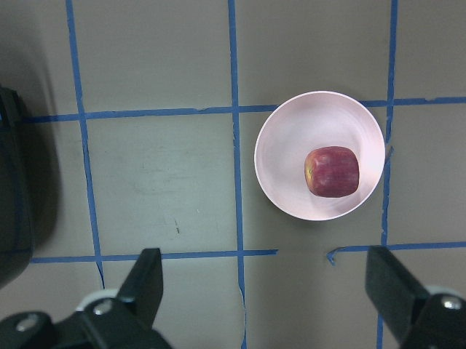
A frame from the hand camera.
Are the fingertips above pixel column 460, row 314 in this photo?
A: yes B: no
A: yes
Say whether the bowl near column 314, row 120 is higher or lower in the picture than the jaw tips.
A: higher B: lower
A: higher
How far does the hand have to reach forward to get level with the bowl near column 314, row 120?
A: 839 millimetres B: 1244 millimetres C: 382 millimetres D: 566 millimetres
C: 382 millimetres
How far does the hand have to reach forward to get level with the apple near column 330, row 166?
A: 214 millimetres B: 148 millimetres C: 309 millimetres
C: 309 millimetres
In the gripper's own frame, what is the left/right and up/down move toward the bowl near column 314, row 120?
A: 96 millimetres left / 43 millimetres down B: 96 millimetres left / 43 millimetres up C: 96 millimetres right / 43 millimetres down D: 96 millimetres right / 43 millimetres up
D: 96 millimetres right / 43 millimetres up
